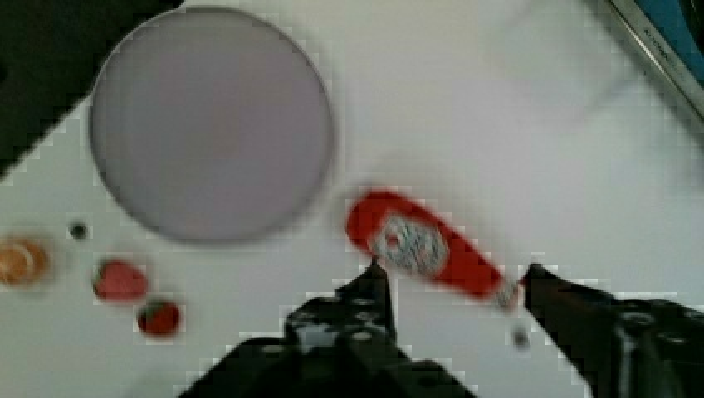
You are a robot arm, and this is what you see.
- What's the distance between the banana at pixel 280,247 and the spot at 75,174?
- I don't see the banana anywhere in the frame.
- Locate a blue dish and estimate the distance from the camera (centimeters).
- I can't find the blue dish in this picture.
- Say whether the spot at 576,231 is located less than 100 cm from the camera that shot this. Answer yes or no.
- Yes.
